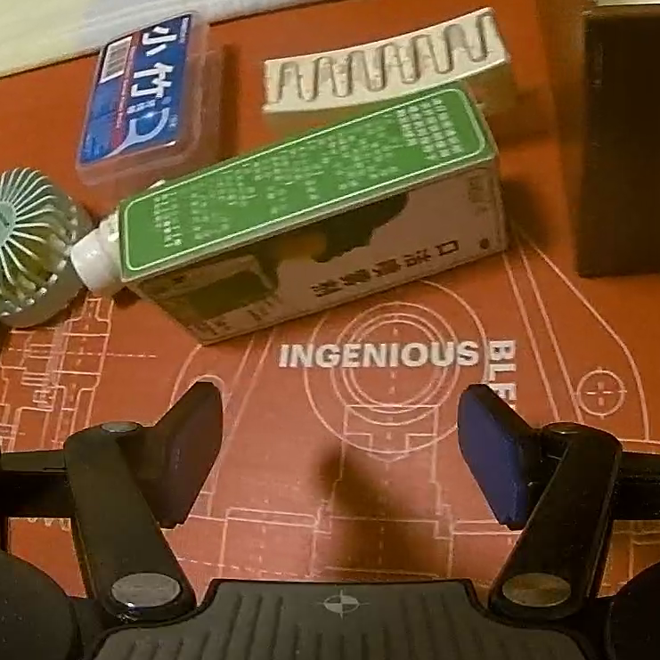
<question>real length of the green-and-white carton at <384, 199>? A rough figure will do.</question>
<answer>I make the green-and-white carton at <384, 199> about 11 centimeters.</answer>
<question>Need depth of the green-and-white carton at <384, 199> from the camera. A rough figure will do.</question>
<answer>The green-and-white carton at <384, 199> sits about 18 centimeters away.</answer>
